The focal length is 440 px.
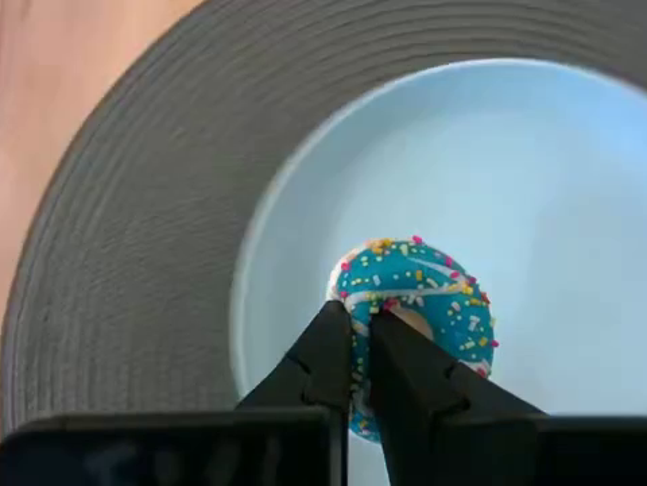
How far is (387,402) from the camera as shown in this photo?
82mm

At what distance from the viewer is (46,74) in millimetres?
183

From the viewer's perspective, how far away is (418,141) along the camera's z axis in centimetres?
16.9

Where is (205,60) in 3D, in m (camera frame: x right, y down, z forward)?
(-0.049, -0.075, 0.180)

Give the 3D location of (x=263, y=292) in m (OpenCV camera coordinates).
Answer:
(-0.022, 0.018, 0.162)

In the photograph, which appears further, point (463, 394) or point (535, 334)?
point (535, 334)

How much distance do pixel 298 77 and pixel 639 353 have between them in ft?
0.551

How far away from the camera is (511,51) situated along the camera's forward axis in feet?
0.567

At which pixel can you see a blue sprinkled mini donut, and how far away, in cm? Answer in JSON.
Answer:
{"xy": [421, 300], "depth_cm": 10.1}

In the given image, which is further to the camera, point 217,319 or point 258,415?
point 217,319

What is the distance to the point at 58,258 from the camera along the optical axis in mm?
175

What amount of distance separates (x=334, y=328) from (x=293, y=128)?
0.353 feet

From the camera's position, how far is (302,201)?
166mm

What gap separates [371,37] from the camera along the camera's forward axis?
177mm

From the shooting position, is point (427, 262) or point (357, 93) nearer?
point (427, 262)

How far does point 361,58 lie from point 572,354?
0.459 ft

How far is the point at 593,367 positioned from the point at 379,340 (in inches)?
4.73

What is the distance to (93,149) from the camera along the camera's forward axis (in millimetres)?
179
